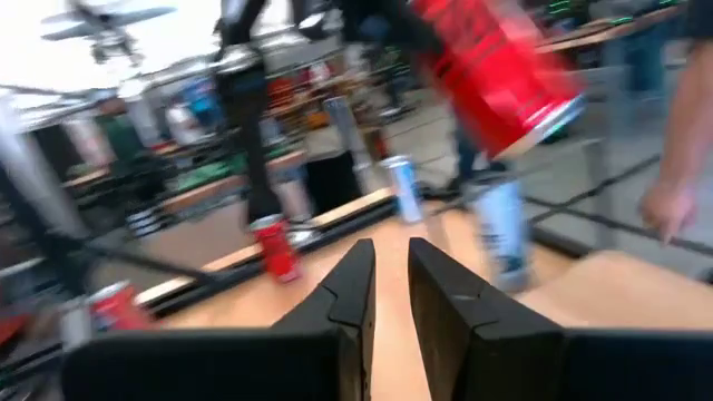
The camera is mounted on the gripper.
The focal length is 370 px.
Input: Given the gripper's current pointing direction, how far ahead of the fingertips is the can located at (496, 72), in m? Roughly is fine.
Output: 0.14 m
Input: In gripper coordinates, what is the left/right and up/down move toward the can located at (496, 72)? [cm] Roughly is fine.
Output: Right by 7 cm, up by 5 cm
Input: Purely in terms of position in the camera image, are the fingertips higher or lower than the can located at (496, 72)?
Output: Lower
